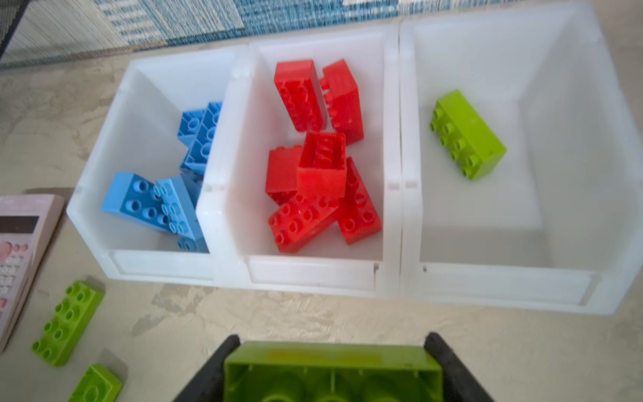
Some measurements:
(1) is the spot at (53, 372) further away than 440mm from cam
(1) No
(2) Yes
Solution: 1
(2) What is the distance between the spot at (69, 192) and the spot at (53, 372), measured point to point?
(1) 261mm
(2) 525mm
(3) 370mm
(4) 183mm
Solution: 4
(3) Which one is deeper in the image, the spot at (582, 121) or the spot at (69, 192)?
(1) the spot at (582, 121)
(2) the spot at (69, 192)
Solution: 2
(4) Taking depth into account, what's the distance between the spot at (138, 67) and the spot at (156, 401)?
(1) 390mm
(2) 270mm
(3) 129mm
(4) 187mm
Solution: 2
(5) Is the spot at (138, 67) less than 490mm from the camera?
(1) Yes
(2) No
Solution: 1
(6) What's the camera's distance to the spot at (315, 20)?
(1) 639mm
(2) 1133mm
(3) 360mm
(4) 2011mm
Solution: 3
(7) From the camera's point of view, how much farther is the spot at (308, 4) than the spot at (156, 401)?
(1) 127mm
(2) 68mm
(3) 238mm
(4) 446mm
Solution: 1
